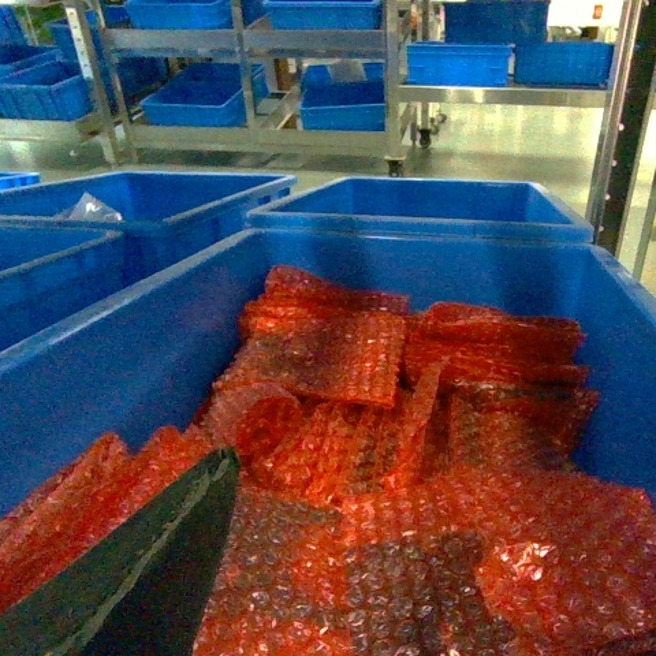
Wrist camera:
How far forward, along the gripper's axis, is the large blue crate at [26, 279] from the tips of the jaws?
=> approx. 12.2 inches
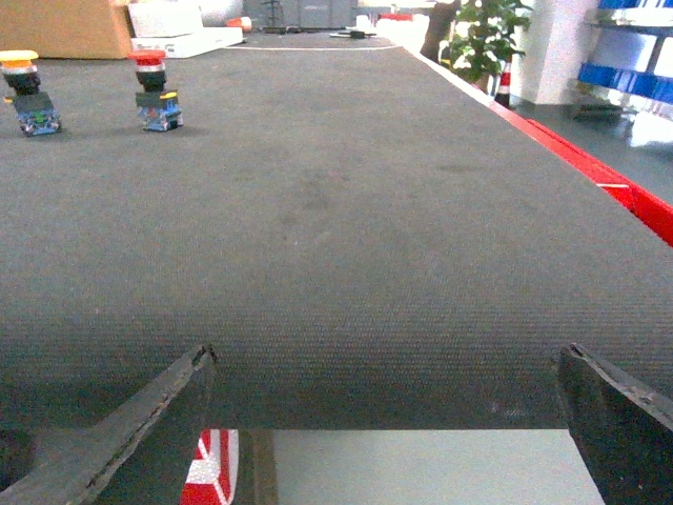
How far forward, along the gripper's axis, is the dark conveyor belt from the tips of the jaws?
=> approx. 5.3 inches
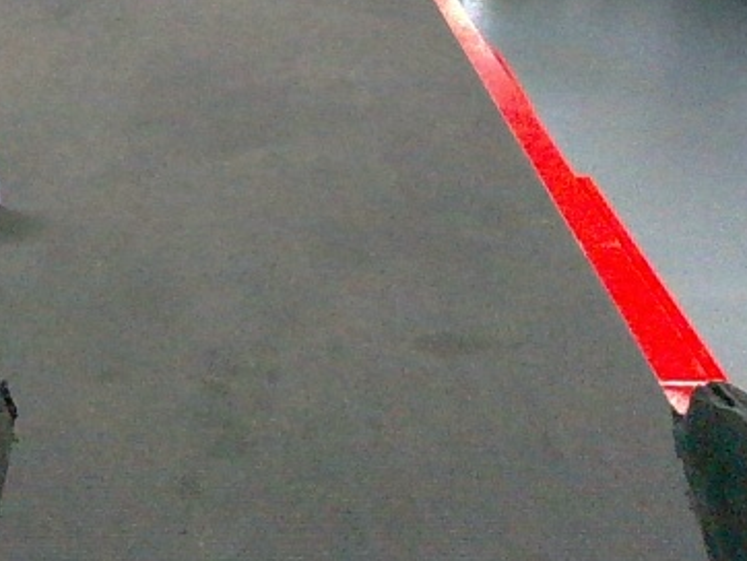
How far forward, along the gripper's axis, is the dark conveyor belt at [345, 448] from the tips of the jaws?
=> approx. 7.9 inches
